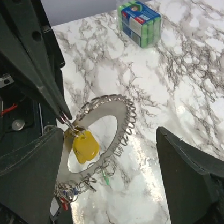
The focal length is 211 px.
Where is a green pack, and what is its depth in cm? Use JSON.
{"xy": [140, 17], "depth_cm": 54.1}
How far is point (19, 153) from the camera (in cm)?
9.7
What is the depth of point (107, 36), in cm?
62.5
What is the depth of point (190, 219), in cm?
8.0
